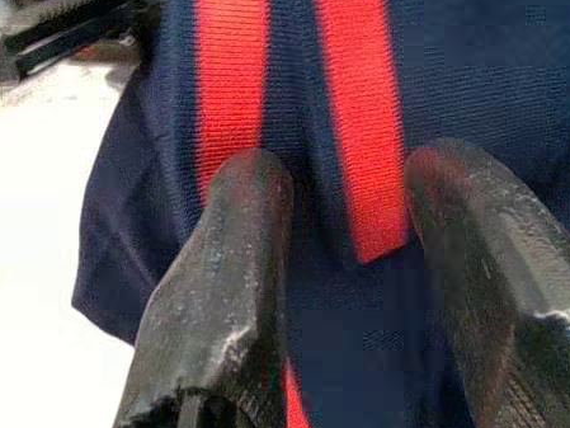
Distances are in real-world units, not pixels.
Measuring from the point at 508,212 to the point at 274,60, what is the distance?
0.053 metres

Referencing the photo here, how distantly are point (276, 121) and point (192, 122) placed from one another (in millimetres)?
16

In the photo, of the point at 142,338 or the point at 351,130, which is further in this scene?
the point at 351,130

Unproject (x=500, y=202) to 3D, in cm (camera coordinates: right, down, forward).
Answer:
(2.9, -0.2, 6.9)

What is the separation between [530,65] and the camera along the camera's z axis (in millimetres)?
103

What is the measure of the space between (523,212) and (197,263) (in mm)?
43

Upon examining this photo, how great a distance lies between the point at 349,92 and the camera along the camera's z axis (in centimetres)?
10.1

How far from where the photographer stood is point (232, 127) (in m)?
0.100

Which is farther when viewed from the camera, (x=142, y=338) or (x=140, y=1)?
(x=140, y=1)

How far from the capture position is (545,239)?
0.063m

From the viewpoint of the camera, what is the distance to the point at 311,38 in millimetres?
99

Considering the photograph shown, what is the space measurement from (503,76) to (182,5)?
65mm

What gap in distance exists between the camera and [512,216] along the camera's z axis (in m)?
0.066

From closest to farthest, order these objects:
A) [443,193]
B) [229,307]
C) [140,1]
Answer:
[229,307], [443,193], [140,1]

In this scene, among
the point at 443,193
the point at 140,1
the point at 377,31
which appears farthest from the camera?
the point at 140,1

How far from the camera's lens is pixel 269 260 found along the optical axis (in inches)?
2.56

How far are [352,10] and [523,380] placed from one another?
72 mm

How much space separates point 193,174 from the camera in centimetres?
10.1

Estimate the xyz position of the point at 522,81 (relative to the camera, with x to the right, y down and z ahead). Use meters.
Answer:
(0.049, -0.027, 0.103)

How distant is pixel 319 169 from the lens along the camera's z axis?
0.344 feet

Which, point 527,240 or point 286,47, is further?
point 286,47

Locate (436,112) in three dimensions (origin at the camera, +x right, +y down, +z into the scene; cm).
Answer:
(3.1, -2.1, 10.4)

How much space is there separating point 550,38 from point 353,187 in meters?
0.051
